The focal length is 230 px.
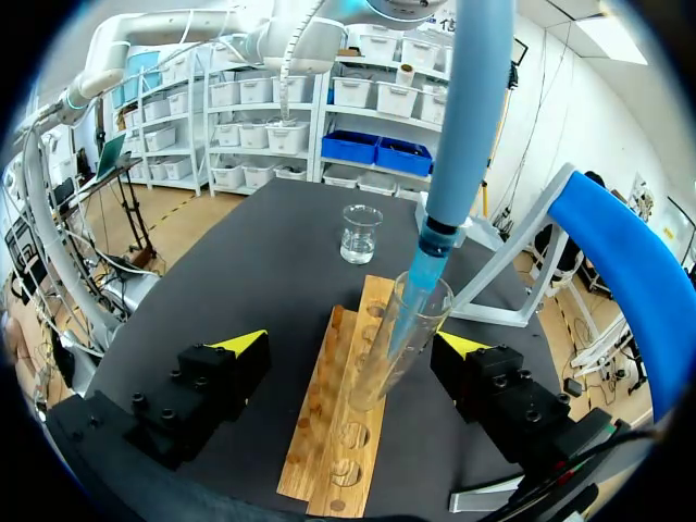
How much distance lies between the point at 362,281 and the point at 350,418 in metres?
0.25

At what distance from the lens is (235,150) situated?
5.881 ft

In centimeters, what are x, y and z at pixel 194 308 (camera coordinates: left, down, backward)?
(23.0, 7.9, -26.9)

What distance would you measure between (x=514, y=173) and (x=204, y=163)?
3.45 m

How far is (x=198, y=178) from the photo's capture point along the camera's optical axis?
2.05m

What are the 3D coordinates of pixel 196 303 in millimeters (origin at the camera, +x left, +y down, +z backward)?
(230, 73, -275)

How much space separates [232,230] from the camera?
0.43 meters

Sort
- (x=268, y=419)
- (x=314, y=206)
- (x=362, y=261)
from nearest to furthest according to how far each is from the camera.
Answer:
(x=268, y=419) → (x=362, y=261) → (x=314, y=206)

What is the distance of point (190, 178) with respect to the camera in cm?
218.5

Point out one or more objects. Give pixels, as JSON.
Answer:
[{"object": "wooden rack", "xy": [326, 435]}, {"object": "test tube", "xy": [394, 332]}]

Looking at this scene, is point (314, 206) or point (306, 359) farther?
point (314, 206)

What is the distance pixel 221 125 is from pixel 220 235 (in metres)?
2.02

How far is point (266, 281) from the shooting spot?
0.34 m

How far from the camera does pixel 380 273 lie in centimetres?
38.3

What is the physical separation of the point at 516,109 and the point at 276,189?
2.37 m

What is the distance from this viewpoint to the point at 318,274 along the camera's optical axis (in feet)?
1.19

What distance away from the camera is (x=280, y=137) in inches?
62.01

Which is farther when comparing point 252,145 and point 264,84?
point 252,145
